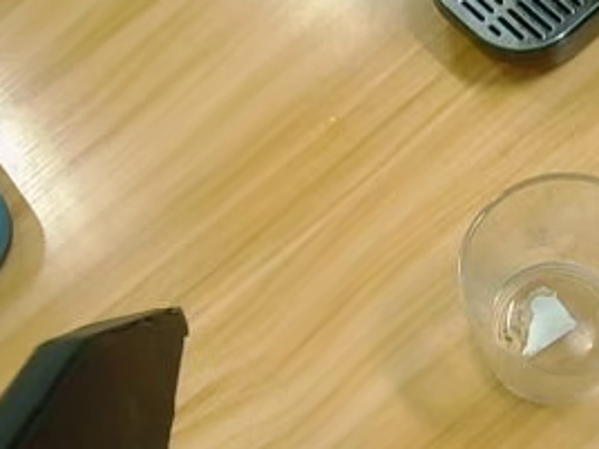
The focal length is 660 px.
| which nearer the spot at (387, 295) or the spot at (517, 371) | The spot at (517, 371). |
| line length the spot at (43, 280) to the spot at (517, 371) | 9.7in. |
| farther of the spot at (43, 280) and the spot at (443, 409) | The spot at (43, 280). |
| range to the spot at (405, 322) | 12.1in. |
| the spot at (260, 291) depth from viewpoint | 13.2in. |
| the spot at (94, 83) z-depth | 16.3in. |
